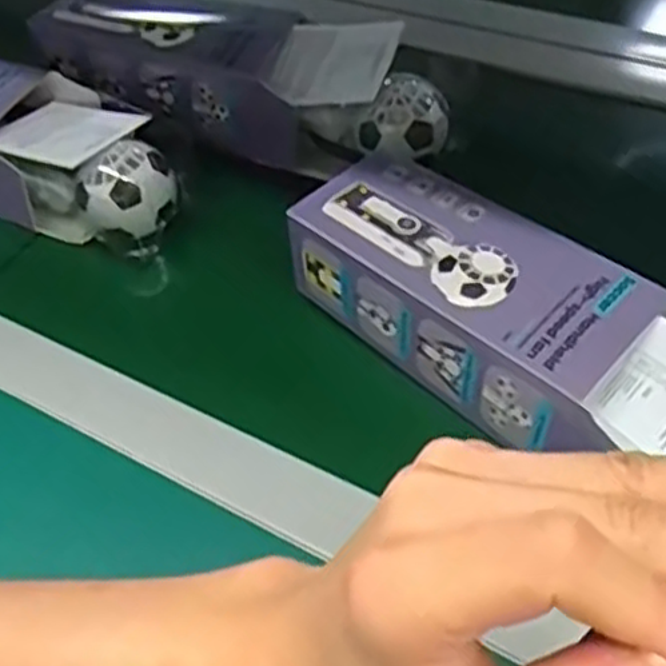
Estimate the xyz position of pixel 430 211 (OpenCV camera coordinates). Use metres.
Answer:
(0.053, -0.066, 0.478)

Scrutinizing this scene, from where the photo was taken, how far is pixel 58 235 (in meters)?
0.602

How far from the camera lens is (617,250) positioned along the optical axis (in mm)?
663

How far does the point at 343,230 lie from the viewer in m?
0.480

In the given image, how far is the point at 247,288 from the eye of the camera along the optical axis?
645 millimetres

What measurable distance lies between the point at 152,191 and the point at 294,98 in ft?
0.365

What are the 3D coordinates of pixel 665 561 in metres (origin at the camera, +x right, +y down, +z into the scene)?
(0.069, 0.047, 0.186)

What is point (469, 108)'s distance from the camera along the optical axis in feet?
1.891

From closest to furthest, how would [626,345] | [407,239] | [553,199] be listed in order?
[626,345]
[407,239]
[553,199]

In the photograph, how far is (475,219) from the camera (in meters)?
0.473

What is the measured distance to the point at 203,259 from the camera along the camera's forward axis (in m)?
0.606

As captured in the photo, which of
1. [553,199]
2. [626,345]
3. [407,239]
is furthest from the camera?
[553,199]

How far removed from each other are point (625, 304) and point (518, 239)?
68 millimetres

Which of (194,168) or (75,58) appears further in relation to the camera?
(75,58)

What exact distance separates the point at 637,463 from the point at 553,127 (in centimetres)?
44.4

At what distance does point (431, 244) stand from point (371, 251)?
0.032 m

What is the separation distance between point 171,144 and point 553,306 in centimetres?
27.4

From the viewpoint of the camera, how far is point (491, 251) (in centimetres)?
45.5

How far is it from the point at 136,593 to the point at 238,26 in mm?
452

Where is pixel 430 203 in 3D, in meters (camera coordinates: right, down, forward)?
(0.053, -0.071, 0.482)

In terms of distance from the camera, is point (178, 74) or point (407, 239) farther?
point (178, 74)

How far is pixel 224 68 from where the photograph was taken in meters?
0.608

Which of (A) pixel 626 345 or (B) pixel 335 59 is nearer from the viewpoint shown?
(A) pixel 626 345
